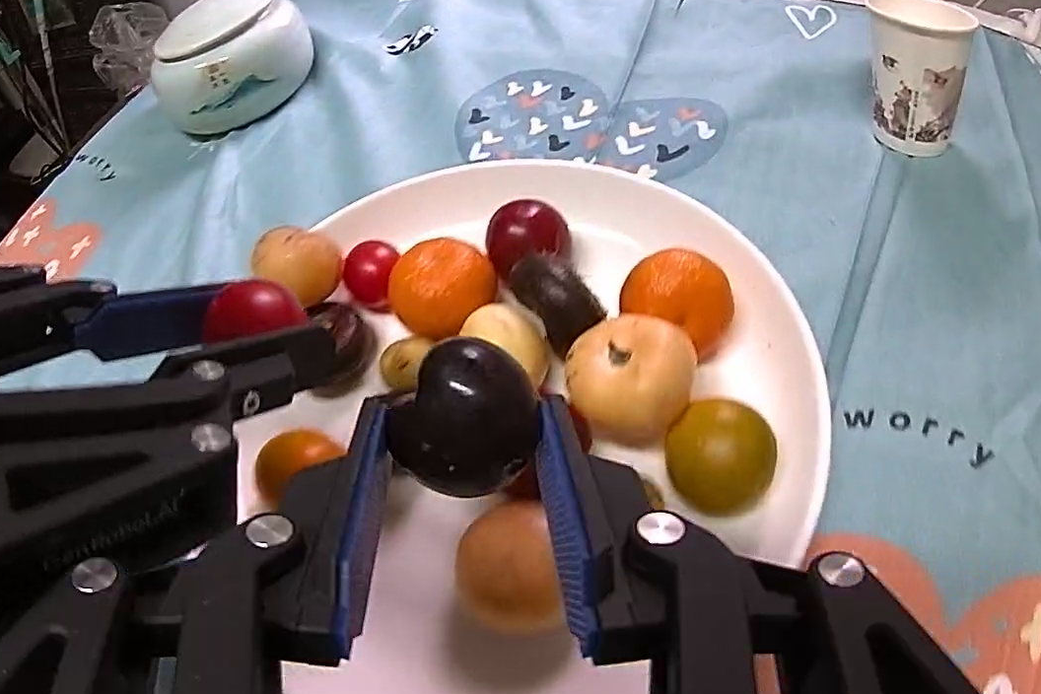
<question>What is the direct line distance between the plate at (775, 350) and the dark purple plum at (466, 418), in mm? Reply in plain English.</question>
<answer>They're about 156 millimeters apart.</answer>
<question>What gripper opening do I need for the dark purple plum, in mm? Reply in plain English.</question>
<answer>It's about 26 millimeters across.</answer>
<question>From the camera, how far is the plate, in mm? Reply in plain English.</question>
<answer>Its depth is about 210 millimeters.</answer>
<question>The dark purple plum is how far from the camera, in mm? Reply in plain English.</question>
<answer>I'd estimate 107 millimeters.</answer>
